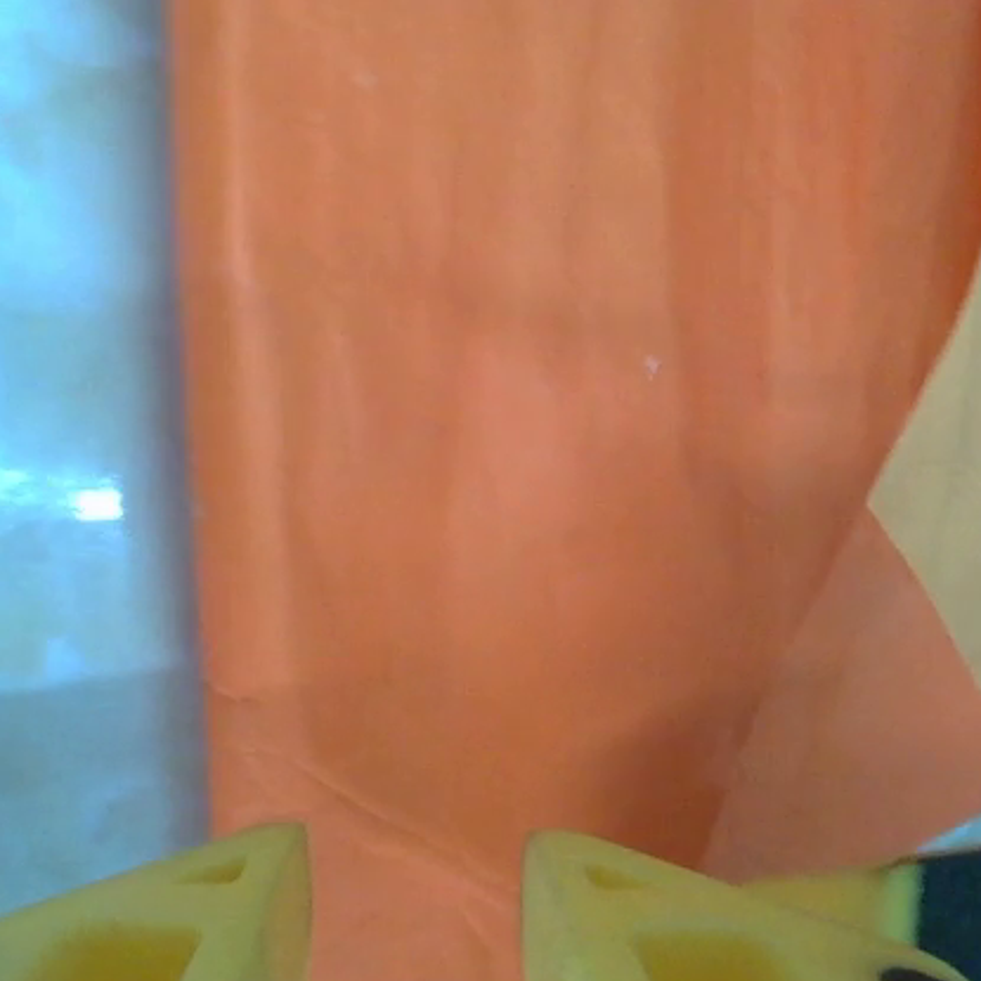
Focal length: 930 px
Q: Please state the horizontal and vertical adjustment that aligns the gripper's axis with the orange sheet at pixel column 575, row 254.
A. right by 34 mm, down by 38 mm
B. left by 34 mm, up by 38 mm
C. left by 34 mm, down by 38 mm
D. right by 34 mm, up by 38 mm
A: D.
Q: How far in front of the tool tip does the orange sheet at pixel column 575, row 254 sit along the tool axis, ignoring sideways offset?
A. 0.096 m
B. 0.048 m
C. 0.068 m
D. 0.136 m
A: D.
